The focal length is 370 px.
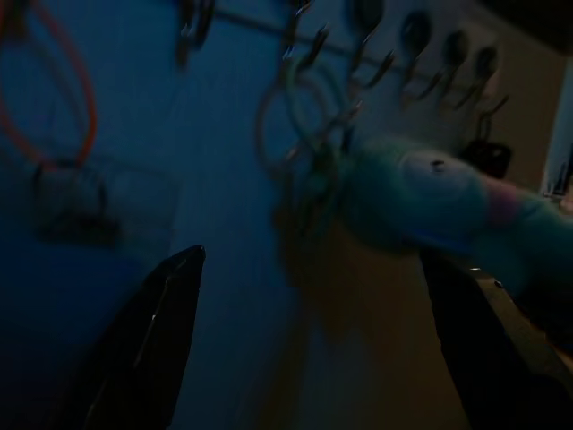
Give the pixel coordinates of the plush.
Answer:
(439,205)

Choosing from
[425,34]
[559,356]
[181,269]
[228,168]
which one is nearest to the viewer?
[559,356]

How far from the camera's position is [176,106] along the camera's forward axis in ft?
0.433

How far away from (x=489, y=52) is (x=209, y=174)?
0.225 meters

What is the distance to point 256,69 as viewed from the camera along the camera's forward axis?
15.0 centimetres

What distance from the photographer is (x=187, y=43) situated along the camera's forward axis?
130 mm

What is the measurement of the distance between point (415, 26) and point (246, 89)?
0.116 meters

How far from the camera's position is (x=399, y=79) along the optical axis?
0.665 ft

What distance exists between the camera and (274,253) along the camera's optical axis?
174mm

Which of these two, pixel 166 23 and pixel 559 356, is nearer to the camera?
pixel 559 356

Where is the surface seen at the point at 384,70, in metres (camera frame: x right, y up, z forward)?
(0.051, 0.075, 0.194)

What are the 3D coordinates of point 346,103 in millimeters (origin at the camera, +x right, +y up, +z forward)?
(29, 54, 181)

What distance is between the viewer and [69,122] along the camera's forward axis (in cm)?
10.9

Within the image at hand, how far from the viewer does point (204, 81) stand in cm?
13.7

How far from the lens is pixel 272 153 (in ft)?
0.537

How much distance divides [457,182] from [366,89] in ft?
0.261

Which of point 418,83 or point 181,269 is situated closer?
point 181,269
